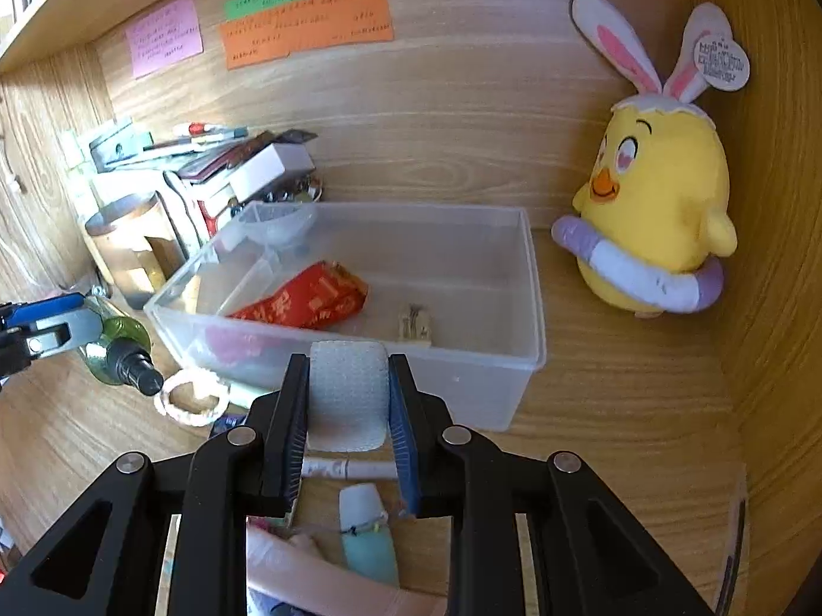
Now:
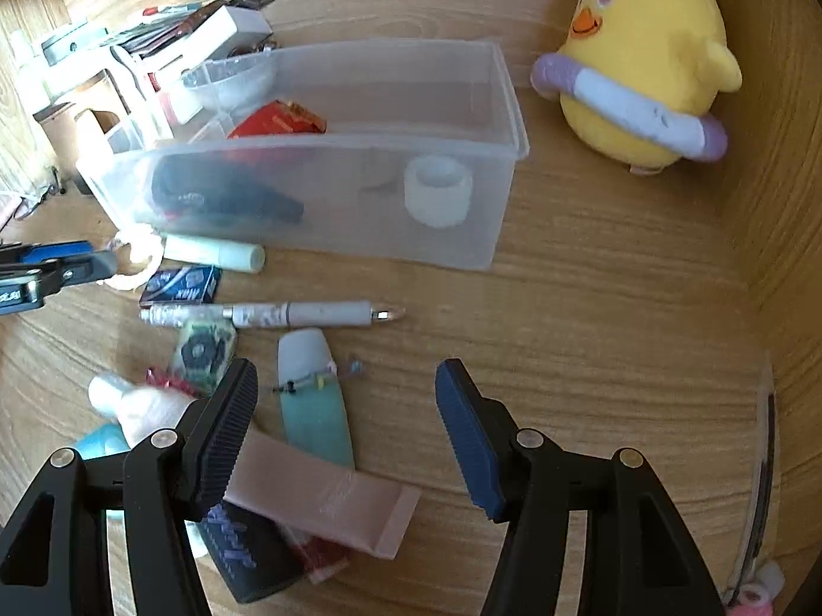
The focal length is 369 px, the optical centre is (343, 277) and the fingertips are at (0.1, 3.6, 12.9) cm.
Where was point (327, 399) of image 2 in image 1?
[380, 539]
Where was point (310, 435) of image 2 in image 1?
[367, 566]
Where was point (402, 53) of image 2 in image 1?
[437, 216]
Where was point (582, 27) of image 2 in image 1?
[601, 190]
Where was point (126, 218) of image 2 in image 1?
[189, 359]
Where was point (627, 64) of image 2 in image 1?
[637, 229]
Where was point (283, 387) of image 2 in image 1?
[347, 530]
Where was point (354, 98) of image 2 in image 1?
[392, 254]
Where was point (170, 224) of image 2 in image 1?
[232, 371]
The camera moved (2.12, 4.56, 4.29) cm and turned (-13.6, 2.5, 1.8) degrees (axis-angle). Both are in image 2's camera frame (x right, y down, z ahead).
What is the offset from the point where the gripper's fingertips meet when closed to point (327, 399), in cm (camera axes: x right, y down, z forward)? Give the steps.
Same point in image 1: (380, 539)
Lens distortion: too large to triangulate
Depth ~ 13.5 cm
Right of the camera = (x - centre x) * depth / focal length = (327 - 343) * 13.5 / 369 = -0.6 cm
Down from the camera = (y - centre y) * depth / focal length = (399 - 277) * 13.5 / 369 = 4.5 cm
Offset = (right, down, depth) - fingertips = (-0.6, 4.5, 13.5) - (0.1, 3.6, 12.9) = (-0.7, 0.9, 0.6) cm
Between the fingers? maybe
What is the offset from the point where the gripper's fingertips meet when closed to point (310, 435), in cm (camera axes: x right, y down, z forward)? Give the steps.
Same point in image 1: (367, 566)
Lens distortion: too large to triangulate
Depth ~ 12.8 cm
Right of the camera ~ -1.2 cm
Down from the camera ~ 5.9 cm
Offset = (right, down, depth) - fingertips = (-1.2, 5.9, 12.8) - (0.1, 3.6, 12.9) = (-1.3, 2.3, -0.1) cm
Between the fingers? no
